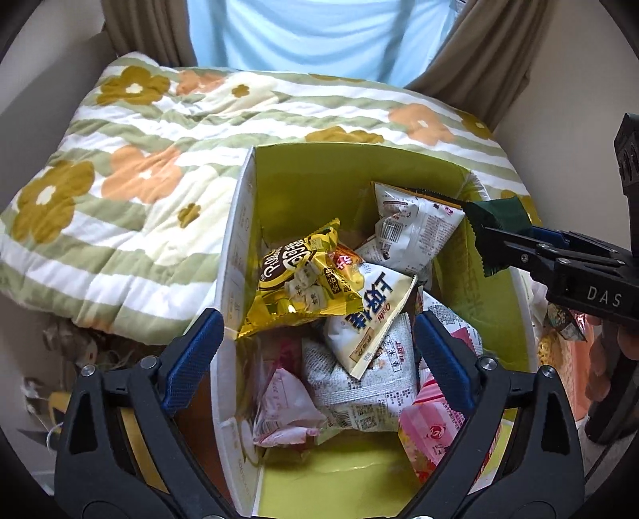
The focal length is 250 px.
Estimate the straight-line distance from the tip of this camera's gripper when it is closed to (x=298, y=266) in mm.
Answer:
62

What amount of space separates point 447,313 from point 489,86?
1415mm

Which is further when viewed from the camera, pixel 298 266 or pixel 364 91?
pixel 364 91

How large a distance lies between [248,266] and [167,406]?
0.474 feet

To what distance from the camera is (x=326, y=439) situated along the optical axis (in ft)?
0.60

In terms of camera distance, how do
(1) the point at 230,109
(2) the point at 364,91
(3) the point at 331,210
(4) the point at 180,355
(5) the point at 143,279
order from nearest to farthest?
1. (4) the point at 180,355
2. (3) the point at 331,210
3. (5) the point at 143,279
4. (1) the point at 230,109
5. (2) the point at 364,91

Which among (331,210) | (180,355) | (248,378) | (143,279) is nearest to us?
(180,355)

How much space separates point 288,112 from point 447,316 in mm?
784

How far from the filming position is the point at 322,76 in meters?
0.86

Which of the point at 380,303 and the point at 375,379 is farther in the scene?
the point at 380,303

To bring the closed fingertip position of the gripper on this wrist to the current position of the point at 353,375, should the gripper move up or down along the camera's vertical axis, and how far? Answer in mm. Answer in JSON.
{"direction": "down", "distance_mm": 69}

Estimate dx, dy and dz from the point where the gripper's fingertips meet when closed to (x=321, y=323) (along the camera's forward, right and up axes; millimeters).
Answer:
(74, 1, -33)

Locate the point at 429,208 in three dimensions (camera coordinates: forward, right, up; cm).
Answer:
(23.7, 11.3, 3.8)

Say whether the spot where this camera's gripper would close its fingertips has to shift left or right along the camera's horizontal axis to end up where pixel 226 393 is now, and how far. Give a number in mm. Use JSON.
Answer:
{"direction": "left", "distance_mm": 56}

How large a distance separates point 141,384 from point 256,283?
155 mm

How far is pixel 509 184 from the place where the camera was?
0.75 metres

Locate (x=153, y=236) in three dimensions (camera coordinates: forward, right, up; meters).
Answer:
(0.465, -0.378, 0.018)

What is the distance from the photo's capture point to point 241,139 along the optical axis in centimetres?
64.9

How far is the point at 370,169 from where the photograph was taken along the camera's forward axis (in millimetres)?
247

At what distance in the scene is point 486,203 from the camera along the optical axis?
0.419 ft

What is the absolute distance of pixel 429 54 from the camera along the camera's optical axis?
3.070 ft

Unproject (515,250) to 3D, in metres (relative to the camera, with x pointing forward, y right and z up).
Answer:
(0.105, 0.107, -0.003)

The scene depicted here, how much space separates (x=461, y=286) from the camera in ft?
0.85

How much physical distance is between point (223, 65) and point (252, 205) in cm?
132.2

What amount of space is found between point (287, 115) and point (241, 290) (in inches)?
28.66

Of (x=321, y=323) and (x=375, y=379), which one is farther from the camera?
(x=321, y=323)

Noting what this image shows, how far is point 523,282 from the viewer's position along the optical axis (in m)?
0.17
